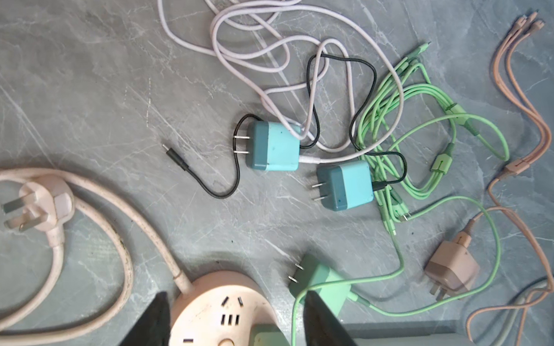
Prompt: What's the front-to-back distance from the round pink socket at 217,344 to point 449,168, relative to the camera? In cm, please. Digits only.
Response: 13.9

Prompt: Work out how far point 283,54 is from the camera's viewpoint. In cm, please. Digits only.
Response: 26.1

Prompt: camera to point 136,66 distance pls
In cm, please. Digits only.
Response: 20.6

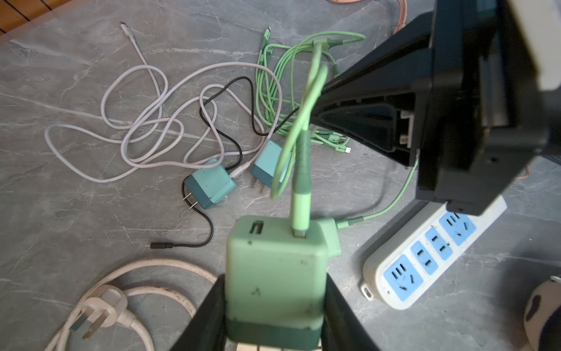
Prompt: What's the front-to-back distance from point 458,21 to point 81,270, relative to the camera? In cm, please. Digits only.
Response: 14.4

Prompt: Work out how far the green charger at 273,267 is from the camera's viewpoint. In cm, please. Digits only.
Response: 7.3

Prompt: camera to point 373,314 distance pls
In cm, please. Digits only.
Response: 23.3

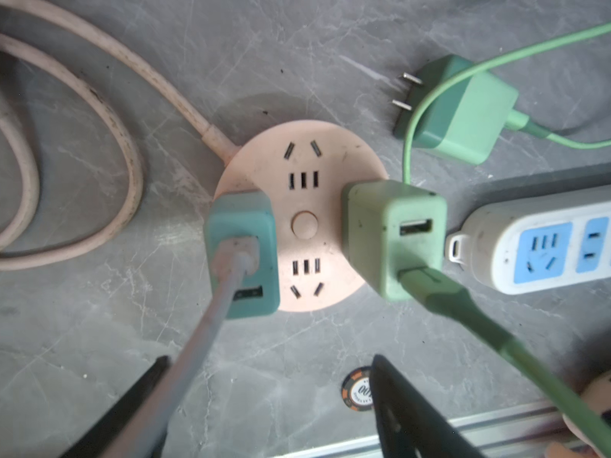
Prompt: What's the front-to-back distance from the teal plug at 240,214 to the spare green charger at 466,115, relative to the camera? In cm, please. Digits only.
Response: 5.7

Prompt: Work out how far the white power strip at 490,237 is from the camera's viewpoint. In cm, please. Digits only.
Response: 17.3

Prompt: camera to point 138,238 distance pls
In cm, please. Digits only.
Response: 14.9

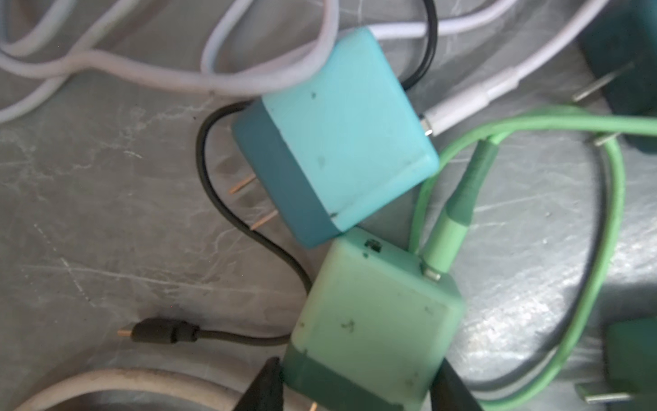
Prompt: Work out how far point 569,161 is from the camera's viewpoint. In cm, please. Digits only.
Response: 8.9

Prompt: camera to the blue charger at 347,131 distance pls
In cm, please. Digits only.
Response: 7.8

